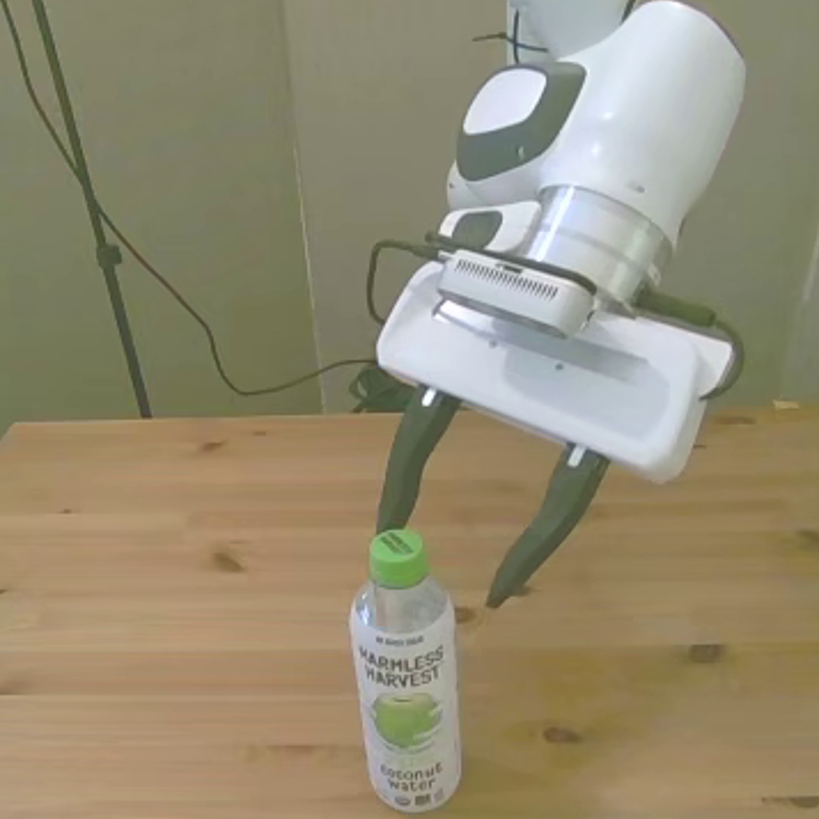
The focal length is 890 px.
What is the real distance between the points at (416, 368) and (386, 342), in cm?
2.9
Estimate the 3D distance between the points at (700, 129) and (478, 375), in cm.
18.0
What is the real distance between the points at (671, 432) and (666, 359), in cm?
4.0
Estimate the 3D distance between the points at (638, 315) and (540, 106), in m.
0.139
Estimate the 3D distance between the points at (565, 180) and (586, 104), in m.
0.051
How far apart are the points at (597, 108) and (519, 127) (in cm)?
4.9
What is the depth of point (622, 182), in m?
0.485
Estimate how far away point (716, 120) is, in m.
0.494
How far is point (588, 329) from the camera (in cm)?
49.3
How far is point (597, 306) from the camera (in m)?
0.499
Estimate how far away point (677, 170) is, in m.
0.490
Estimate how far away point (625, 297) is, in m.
0.490
